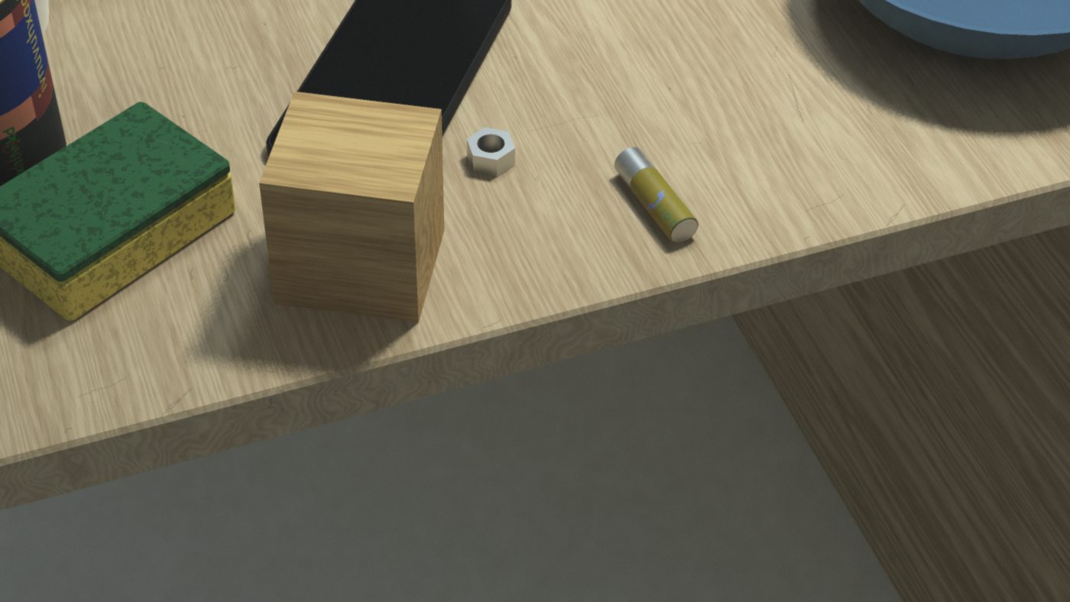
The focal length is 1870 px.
[INFO] farthest of the nut seen at column 491, row 144 and the block seen at column 354, row 205: the nut
[INFO] the sponge seen at column 110, row 208 camera range: 30.2in
[INFO] the battery seen at column 656, row 195 distance from lens: 31.5in
